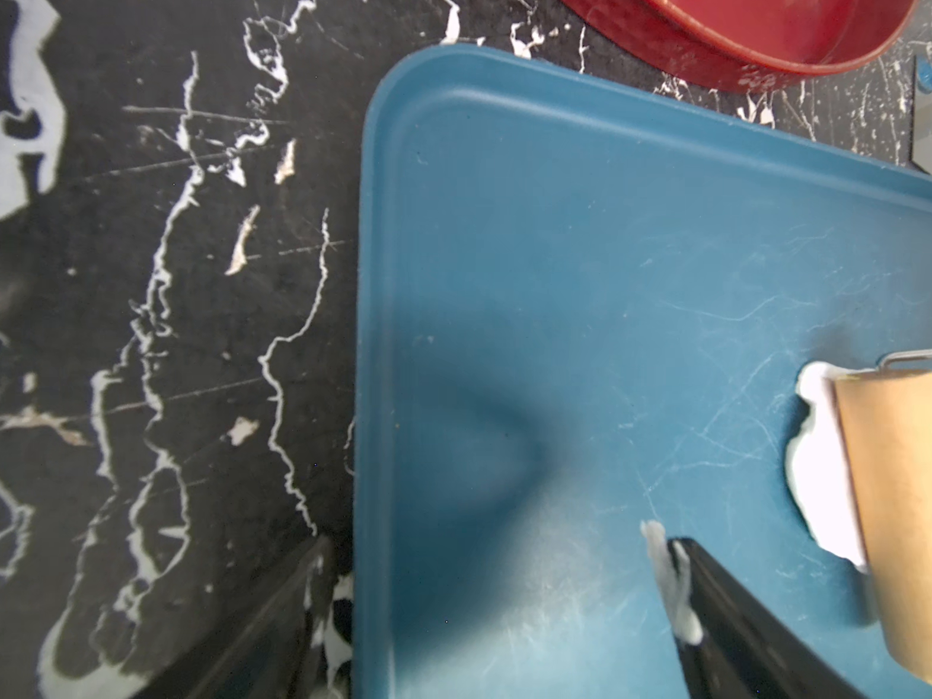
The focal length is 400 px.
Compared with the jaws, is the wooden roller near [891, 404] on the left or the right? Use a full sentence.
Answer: Measured against the claw, the wooden roller near [891, 404] lies right.
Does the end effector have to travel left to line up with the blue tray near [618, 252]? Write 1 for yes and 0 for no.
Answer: 0
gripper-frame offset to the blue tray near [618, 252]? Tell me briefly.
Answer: Shift 0.041 metres right, 0.048 metres up and 0.076 metres forward.
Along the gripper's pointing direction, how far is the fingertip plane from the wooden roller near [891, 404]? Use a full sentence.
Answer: The remaining forward travel before the fingers are even with the wooden roller near [891, 404] is 0.056 metres.
